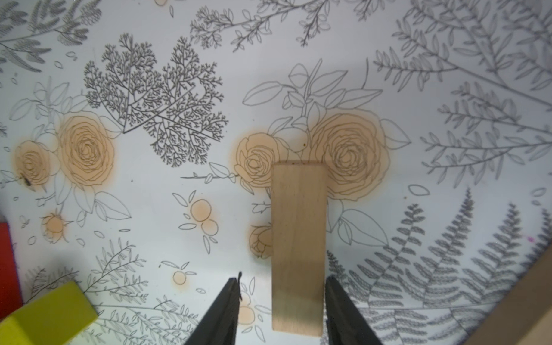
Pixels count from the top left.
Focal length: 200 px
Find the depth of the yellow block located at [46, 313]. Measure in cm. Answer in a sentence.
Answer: In this image, the depth of the yellow block located at [46, 313] is roughly 11.9 centimeters.
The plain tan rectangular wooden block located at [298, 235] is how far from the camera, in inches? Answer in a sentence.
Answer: The estimated depth of the plain tan rectangular wooden block located at [298, 235] from the camera is 3.5 inches.
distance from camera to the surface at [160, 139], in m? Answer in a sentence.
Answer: The surface at [160, 139] lies at roughly 0.113 meters from the camera.
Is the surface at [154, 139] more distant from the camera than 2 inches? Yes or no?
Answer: yes
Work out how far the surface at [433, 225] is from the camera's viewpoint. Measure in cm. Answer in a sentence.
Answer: The surface at [433, 225] appears at a camera distance of 9.3 centimeters.
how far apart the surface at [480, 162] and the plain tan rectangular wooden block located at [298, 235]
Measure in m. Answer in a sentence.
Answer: The distance from the surface at [480, 162] to the plain tan rectangular wooden block located at [298, 235] is 0.085 meters.
